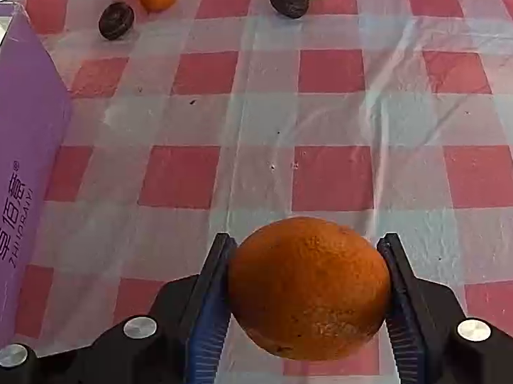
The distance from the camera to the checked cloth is 33.7 centimeters.
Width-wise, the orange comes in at 3.7 centimeters.
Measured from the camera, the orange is 8.8 centimeters away.
